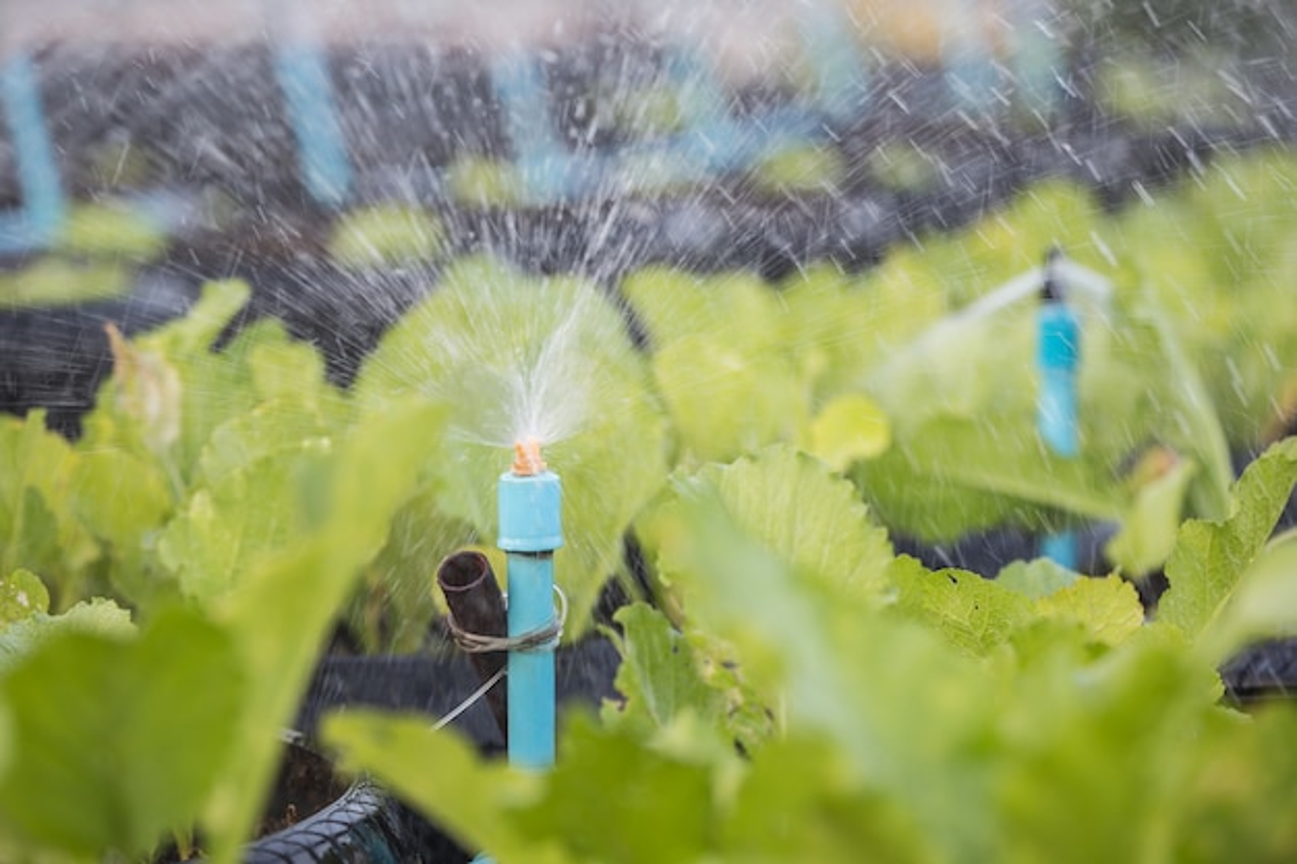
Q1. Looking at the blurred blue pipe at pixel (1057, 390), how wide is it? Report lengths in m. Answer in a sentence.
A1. The physical width of the blurred blue pipe at pixel (1057, 390) comes out to 0.02 m.

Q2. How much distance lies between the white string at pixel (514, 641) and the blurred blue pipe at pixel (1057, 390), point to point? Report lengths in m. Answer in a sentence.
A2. A string stretched from the white string at pixel (514, 641) to the blurred blue pipe at pixel (1057, 390) would measure 0.70 m.

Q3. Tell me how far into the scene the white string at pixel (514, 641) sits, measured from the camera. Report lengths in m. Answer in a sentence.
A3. Along the camera's viewing axis, the white string at pixel (514, 641) is 1.03 m out.

